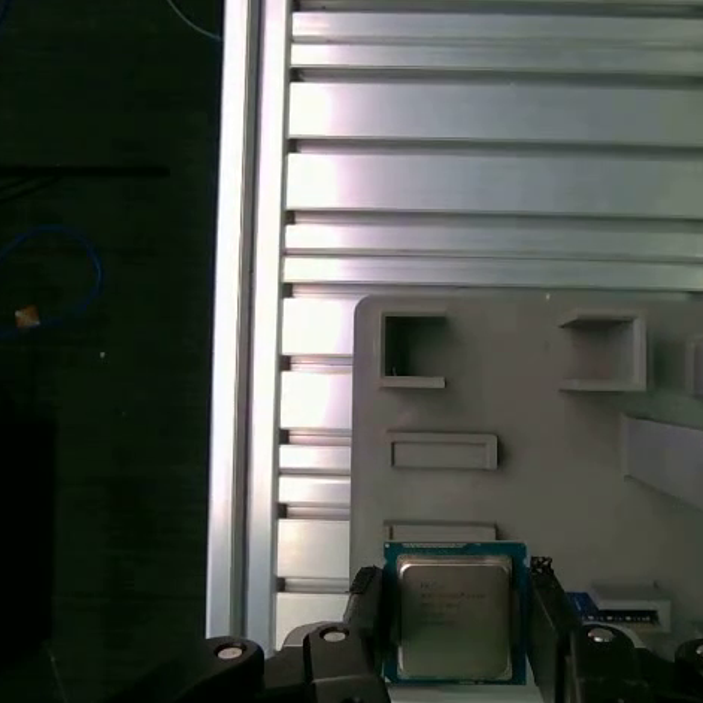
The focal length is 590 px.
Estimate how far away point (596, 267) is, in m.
0.320
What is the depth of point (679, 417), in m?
0.311
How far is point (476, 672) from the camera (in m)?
0.153
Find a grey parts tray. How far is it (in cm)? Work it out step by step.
Position in the image: (635, 438)
Opposite edges: (602, 581), (610, 296)
Size in pixels = √((610 − 602)² + (581 − 296)²) = 285 px
Actual size ≈ 15.1 cm
Depth = focal length × actual size / size in pixels = 590 × 15.1 / 285 = 31.3 cm
